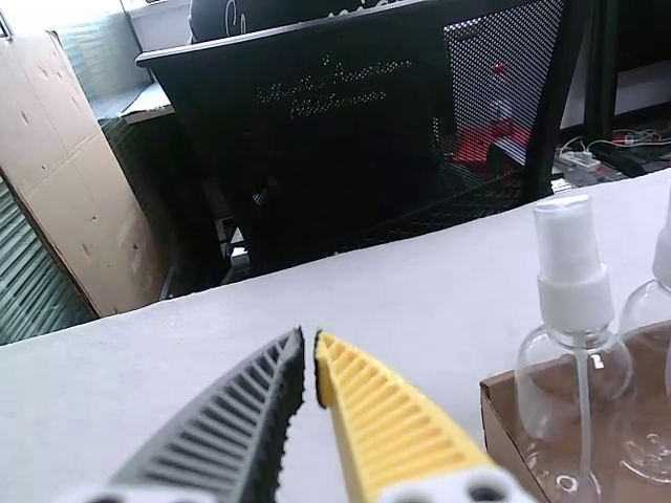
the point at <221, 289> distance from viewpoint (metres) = 0.43
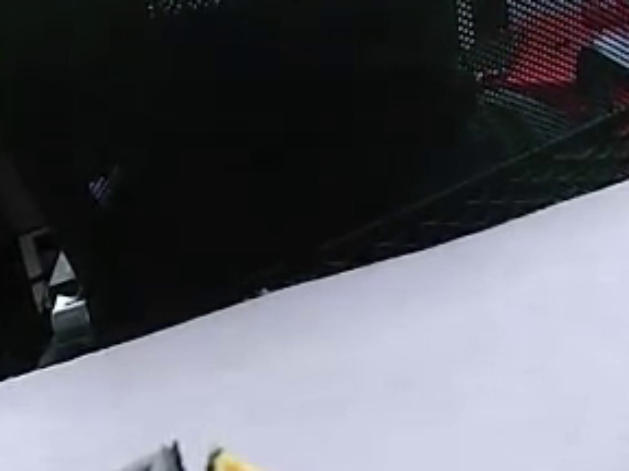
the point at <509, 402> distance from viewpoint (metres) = 0.35
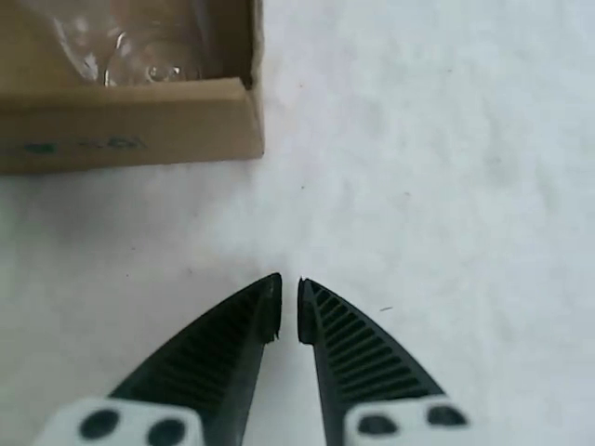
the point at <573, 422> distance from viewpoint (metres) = 0.17
